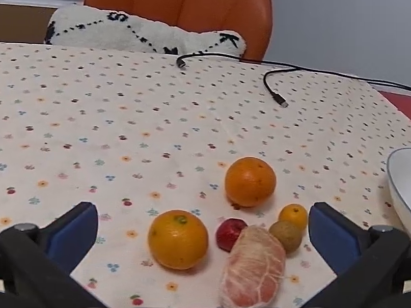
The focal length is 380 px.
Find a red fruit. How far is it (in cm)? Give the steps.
Pixel: (230, 233)
Edges: (218, 247), (238, 218)
Size in pixels = √((238 − 218)² + (247 − 218)²) = 35 px
Real size ≈ 2.5 cm
Distance = focal length × real size / size in pixels = 380 × 2.5 / 35 = 27.1 cm
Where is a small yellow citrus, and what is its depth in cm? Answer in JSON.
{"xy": [293, 217], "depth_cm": 28.3}
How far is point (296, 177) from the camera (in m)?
0.367
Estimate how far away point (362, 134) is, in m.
0.497
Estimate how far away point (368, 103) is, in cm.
62.5
